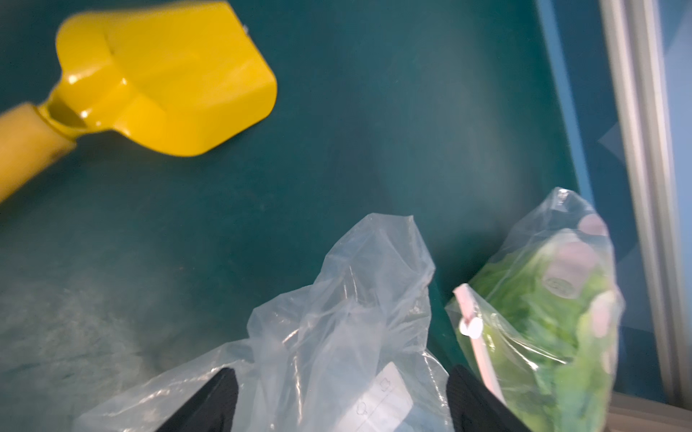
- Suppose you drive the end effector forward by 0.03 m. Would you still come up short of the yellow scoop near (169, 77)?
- Yes
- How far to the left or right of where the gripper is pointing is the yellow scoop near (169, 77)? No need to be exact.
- Roughly 0.08 m to the left for the yellow scoop near (169, 77).
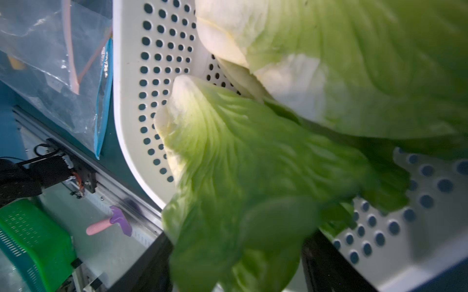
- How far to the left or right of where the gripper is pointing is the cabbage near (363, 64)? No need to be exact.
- Roughly 0.05 m to the right for the cabbage near (363, 64).
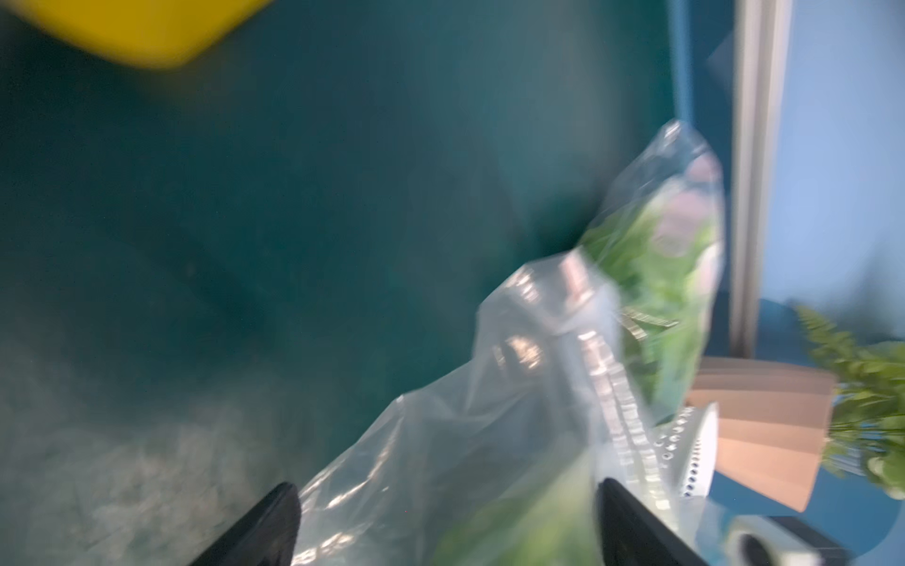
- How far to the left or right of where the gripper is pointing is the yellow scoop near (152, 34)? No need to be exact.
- Roughly 0.08 m to the left for the yellow scoop near (152, 34).
